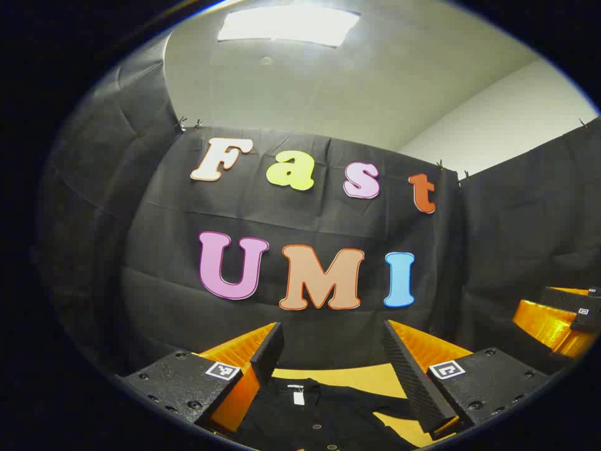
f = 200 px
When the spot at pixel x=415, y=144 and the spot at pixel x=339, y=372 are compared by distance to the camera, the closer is the spot at pixel x=339, y=372.
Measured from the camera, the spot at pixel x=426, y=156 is 163.1 cm away.
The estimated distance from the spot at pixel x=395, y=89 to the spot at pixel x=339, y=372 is 244.5 cm.
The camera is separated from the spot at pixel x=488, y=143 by 78.7 cm.
